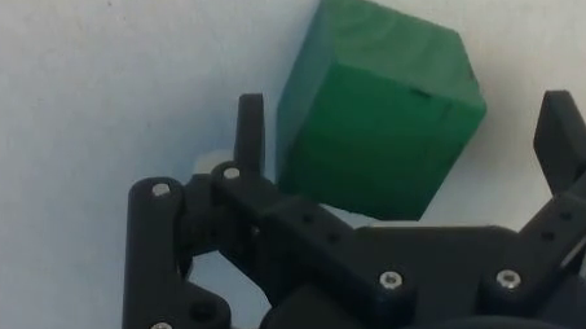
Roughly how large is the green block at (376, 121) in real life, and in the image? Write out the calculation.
Actual span ≈ 6.6 cm
Endpoints: (347, 208), (413, 16)
Apparent span = √((413 - 347)² + (208 - 16)²) = 203 px
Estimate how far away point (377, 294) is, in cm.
13.3
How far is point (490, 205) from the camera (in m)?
0.313
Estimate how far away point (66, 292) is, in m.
0.349
